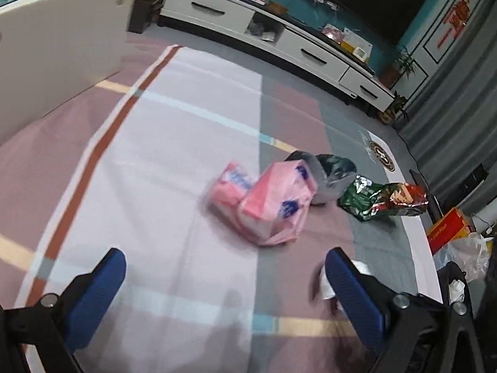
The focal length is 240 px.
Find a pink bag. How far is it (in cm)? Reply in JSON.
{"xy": [268, 211], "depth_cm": 16.1}
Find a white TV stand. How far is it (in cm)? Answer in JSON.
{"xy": [189, 2], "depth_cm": 128.8}
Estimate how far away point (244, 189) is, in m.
0.173
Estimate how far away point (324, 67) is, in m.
1.609
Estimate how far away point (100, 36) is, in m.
0.193
